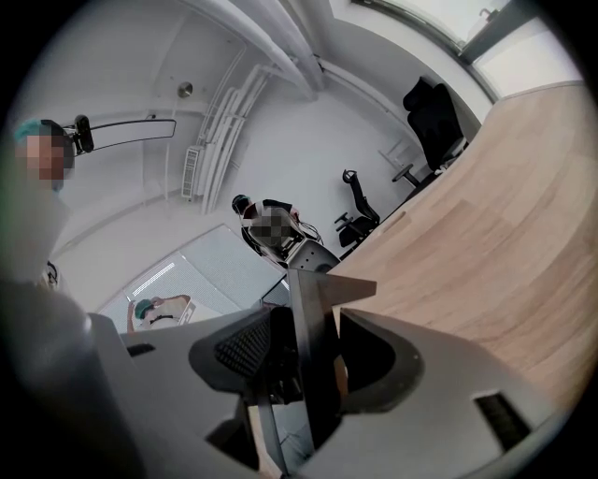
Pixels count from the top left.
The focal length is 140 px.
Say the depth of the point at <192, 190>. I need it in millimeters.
2201 millimeters.
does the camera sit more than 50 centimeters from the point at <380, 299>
No.
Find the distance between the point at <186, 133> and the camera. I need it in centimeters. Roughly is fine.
177 centimeters.
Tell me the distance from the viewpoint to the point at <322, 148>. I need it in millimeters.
1981 millimeters.
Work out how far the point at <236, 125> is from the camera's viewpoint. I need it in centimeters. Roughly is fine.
188 centimeters.
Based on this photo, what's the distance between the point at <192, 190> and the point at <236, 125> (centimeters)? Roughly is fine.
142 centimeters.
